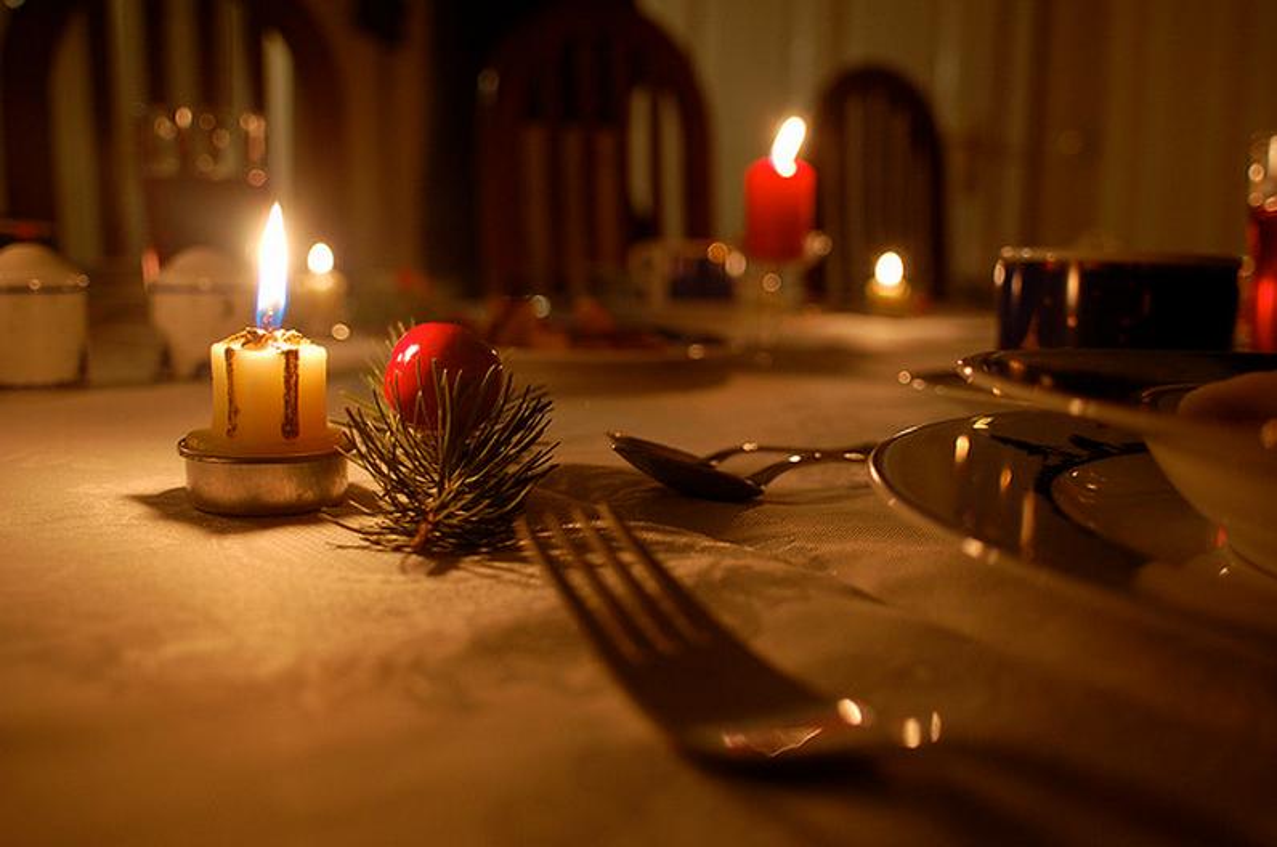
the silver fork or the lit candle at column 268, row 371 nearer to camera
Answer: The silver fork.
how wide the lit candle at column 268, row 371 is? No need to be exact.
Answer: 28 millimetres.
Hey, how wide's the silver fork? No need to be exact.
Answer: 22 millimetres.
